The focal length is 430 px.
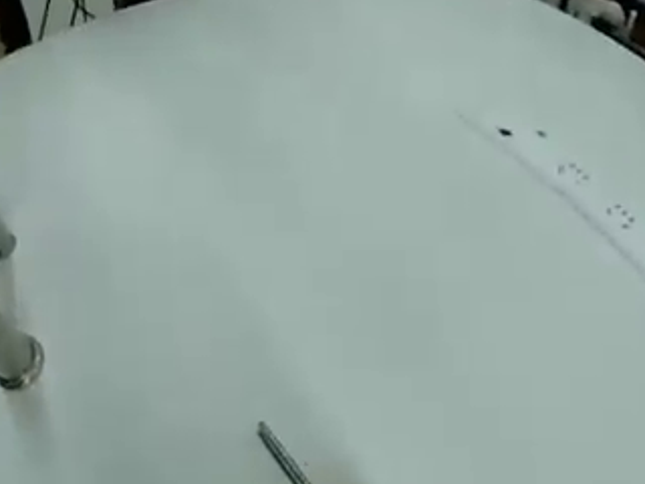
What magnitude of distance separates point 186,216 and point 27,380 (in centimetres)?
10.6

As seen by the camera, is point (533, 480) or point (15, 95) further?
point (15, 95)

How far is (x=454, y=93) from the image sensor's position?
306 mm

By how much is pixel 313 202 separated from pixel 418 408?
0.362ft

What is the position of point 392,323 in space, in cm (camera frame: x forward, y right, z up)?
(16.5, 2.8, -3.2)

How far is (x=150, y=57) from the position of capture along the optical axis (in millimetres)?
339

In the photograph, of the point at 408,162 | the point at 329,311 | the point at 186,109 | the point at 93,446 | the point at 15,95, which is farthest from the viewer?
the point at 15,95

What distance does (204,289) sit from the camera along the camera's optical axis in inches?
6.72

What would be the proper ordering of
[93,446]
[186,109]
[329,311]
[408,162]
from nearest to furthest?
[93,446] → [329,311] → [408,162] → [186,109]

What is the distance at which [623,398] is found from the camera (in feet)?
0.475

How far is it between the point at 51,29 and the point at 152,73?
1.866m

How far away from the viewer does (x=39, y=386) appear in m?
0.135

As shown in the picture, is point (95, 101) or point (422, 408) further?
point (95, 101)

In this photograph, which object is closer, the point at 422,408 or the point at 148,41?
the point at 422,408

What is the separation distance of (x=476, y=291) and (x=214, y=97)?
0.213 m

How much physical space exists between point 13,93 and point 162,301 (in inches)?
12.84

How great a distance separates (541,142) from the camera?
0.273 meters

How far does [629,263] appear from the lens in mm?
201

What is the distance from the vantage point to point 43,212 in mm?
201

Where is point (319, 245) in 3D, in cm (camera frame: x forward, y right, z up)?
(19.0, -0.1, -0.1)

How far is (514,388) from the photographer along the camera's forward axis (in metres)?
0.148

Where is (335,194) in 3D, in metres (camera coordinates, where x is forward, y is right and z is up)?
(0.214, 0.007, 0.024)

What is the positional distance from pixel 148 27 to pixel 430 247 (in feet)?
1.316
